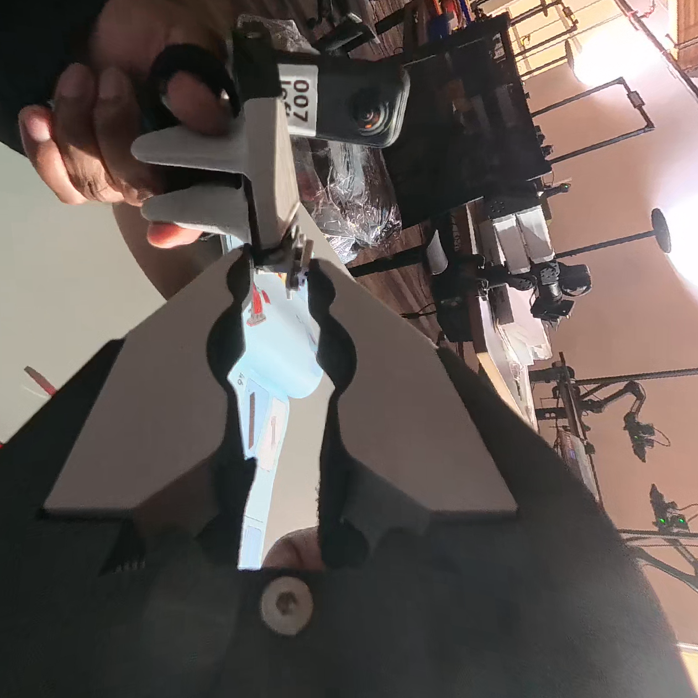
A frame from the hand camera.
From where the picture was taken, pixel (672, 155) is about 478 centimetres away.
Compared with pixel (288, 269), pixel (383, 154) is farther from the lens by 112 centimetres.
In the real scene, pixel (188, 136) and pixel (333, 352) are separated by 11 centimetres, point to point.
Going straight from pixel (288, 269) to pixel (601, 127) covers 528 centimetres.
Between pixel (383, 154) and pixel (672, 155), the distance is 488 centimetres.
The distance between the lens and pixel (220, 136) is 16 centimetres.
